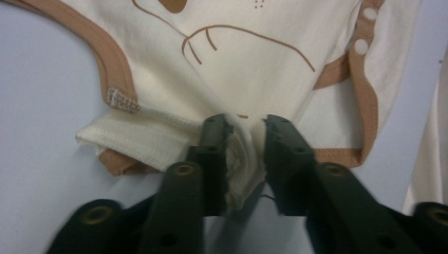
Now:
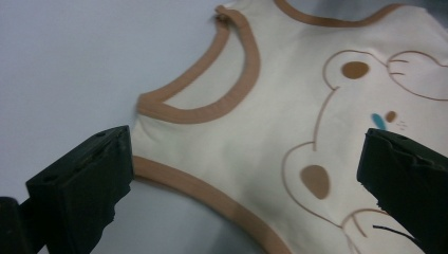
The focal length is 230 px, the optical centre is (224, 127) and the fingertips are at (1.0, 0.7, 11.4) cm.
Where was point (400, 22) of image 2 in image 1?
out of view
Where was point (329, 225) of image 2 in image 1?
[168, 29]
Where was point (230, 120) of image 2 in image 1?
out of view
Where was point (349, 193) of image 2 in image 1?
[207, 9]
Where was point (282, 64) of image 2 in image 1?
out of view
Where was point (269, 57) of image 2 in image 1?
out of view
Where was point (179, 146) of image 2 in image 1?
out of view
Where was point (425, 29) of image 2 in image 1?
out of view
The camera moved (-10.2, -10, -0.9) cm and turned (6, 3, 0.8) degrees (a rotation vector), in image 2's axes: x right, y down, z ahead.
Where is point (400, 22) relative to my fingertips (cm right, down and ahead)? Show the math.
In image 1: out of view, so can't triangulate
Depth by eye ~ 23.2 cm
Right of the camera ~ 18.0 cm
Down from the camera ~ -10.6 cm
Offset = (right, down, depth) - fingertips = (18.0, -10.6, 23.2) - (1.0, 0.7, 11.4) = (17.0, -11.3, 11.8) cm
Between the fingers? no
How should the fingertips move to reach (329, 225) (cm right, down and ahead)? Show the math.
In image 1: (168, 29)
Lens distortion: small
Corrected for the turn = (168, 29) rotated by (-6, -3, -0.8) degrees = (156, 56)
Disparity in x = 156 - 329 = -173 px
Pixels from centre = 156 - 224 = -68 px
Depth = (focal length * move right - pixels from centre * move ahead) / disparity = (230 * (-10.2) - (-68) * (-0.9)) / (-173) = (-2346 - 61.2) / (-173) = -2407.2 / (-173) = 13.9 cm
Right of the camera = (x - centre x) * depth / focal length = (329 - 224) * 13.9 / 230 = 6.3 cm
Down from the camera = (y - centre y) * depth / focal length = (225 - 127) * 13.9 / 230 = 5.9 cm
Offset = (right, down, depth) - fingertips = (6.3, 5.9, 13.9) - (1.0, 0.7, 11.4) = (5.3, 5.2, 2.5) cm
Between the fingers? no
